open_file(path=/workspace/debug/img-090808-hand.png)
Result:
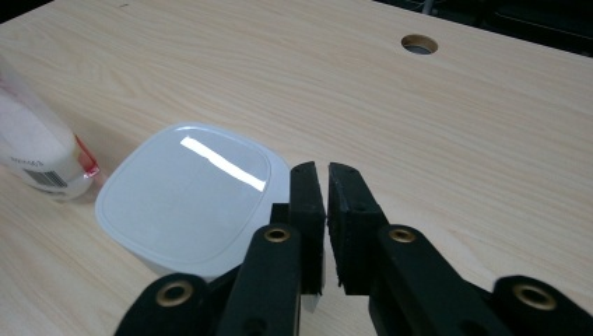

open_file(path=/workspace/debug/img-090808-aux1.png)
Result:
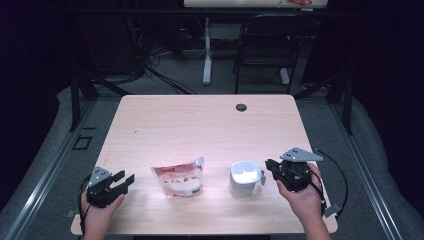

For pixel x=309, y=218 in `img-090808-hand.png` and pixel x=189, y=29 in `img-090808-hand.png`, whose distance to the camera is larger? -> pixel x=189, y=29 in `img-090808-hand.png`
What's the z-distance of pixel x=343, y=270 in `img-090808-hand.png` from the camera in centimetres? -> 8.0 cm
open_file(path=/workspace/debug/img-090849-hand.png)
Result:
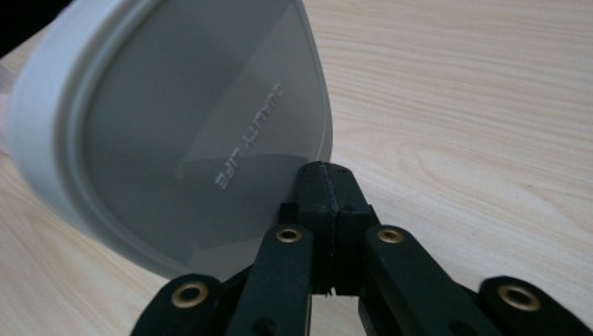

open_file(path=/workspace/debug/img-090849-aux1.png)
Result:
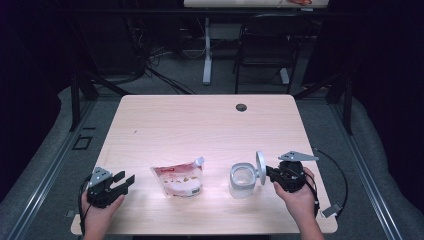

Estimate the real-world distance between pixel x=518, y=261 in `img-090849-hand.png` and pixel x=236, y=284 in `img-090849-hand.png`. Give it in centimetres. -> 18.1 cm
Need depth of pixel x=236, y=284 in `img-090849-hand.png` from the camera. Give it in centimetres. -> 6.7 cm
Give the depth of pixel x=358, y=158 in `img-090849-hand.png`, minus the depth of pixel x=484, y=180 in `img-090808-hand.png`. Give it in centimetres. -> -4.8 cm
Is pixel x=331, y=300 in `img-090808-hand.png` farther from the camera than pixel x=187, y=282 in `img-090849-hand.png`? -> yes
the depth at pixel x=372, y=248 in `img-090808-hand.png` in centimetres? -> 7.5 cm
